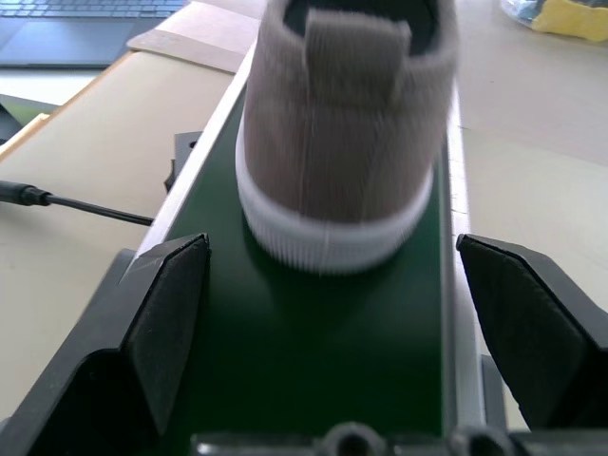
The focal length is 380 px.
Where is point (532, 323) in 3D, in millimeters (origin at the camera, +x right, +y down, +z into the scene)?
(44, 18, 72)

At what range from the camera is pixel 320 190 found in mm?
83

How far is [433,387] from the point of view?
0.086 meters

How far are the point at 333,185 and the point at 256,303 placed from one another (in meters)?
0.037

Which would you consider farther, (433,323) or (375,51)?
(433,323)

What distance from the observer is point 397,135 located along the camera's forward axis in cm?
7.3

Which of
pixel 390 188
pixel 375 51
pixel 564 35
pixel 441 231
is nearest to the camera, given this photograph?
pixel 375 51

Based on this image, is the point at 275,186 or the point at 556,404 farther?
the point at 275,186

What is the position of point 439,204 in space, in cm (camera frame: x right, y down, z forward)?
(4.4, -0.8, 12.0)

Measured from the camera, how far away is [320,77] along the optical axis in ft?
0.210

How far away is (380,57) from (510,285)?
0.177 ft

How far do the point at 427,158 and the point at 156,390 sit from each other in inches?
2.90

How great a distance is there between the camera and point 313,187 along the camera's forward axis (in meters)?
0.083

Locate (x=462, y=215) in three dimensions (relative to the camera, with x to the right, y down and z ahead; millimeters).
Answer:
(54, -5, 126)

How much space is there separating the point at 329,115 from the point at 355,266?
0.043m

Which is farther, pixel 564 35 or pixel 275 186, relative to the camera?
pixel 564 35

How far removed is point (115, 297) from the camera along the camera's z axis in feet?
0.219

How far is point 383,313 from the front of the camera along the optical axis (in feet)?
0.305

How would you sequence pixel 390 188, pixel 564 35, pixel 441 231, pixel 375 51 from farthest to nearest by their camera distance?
pixel 564 35, pixel 441 231, pixel 390 188, pixel 375 51

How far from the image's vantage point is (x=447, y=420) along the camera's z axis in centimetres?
8.3

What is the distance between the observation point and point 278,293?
0.317 feet

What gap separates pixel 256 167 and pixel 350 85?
3.4 cm
